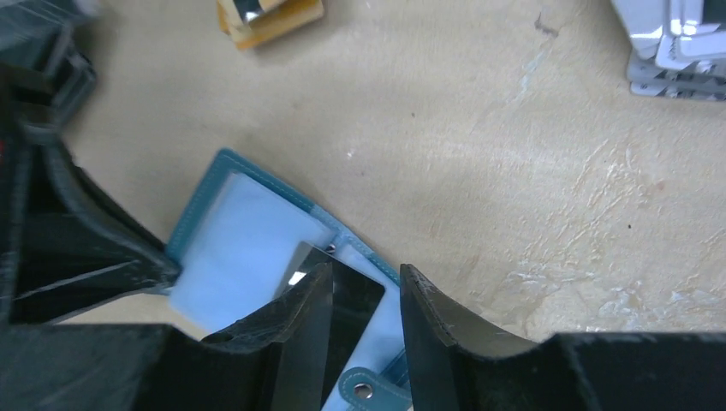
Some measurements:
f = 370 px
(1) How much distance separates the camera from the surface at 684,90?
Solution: 169 mm
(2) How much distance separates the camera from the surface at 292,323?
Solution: 83 mm
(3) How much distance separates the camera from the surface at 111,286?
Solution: 188 mm
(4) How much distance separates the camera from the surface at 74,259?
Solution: 166 mm
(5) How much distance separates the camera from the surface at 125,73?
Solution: 239 mm
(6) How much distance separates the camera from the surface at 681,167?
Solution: 173 mm
